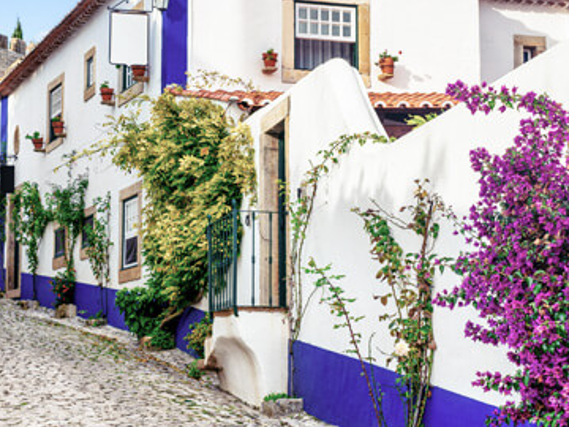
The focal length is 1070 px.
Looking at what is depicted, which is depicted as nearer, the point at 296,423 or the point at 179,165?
the point at 296,423

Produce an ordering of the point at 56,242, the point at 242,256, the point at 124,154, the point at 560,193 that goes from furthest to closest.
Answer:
the point at 56,242 > the point at 124,154 > the point at 242,256 > the point at 560,193

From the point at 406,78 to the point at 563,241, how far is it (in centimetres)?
1101

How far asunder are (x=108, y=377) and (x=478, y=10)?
337 inches

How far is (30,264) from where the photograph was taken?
2067 cm

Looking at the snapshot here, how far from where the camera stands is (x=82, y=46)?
17943mm

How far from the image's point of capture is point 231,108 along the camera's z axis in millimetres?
12636

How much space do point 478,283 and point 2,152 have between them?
19512 mm

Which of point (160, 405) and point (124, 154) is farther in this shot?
point (124, 154)

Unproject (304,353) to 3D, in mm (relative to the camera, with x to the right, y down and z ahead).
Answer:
(175, 1293, 10062)

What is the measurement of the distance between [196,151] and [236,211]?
3.76 feet

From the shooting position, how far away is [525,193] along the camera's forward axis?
16.9 feet

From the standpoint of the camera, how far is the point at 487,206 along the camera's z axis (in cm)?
550

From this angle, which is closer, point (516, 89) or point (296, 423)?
point (516, 89)

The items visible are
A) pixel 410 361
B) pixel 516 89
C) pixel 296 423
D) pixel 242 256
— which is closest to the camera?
pixel 516 89

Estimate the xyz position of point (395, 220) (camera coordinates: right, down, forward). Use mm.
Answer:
(800, 49, 7936)

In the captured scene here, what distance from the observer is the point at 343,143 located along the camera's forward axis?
29.9 feet

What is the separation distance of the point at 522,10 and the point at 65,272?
8.80 meters

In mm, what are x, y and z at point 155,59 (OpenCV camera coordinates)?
(-1788, -2147, 14794)

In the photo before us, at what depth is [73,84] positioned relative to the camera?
726 inches

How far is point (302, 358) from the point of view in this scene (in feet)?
33.1

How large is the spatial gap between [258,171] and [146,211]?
2.72 meters

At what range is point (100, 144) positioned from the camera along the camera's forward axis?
14.5 meters
